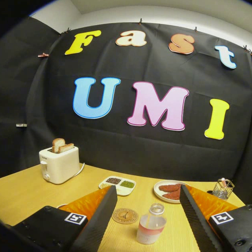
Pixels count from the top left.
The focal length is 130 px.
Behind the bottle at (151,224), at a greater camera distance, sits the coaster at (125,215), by 13 centimeters.
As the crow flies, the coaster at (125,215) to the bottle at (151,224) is 17 centimeters.
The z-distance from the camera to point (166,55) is 73 centimeters.
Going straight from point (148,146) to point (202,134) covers 35 centimeters.
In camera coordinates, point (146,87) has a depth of 74 centimeters.
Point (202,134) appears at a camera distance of 70 centimeters.
